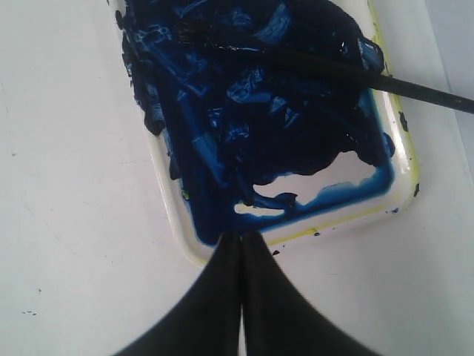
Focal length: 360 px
Q: In this image, how far are the gripper's fingertips from the shallow cream tray seen at column 172, row 216? Answer in mm.
A: Roughly 154 millimeters
